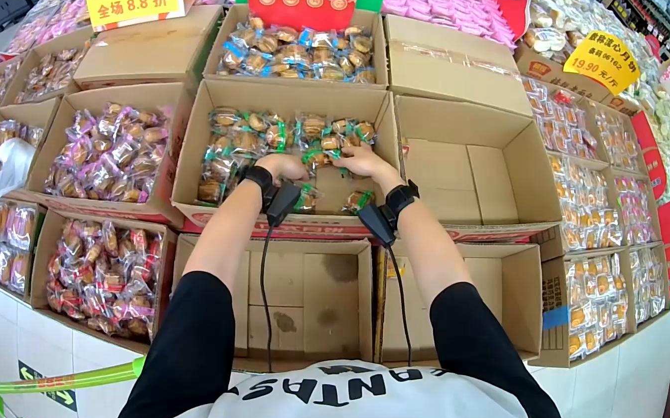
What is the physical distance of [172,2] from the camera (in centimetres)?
54.3

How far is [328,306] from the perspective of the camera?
0.668 metres

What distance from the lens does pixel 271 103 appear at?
0.631 metres

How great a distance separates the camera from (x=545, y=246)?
677 mm

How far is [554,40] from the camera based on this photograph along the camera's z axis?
0.636 meters

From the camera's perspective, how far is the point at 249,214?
16.04 inches

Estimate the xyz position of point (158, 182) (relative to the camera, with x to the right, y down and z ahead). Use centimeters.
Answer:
(-31.0, -4.3, 47.4)

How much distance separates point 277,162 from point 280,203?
7.8 cm

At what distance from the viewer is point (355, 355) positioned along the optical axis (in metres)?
0.646

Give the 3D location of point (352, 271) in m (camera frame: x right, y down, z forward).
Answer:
(0.040, 0.144, 0.701)

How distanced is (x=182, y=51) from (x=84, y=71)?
30.6cm

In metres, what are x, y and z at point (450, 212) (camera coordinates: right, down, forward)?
(0.275, 0.011, 0.692)

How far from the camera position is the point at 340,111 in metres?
0.656

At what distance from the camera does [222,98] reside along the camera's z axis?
1.986 feet

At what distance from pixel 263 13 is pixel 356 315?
0.785m
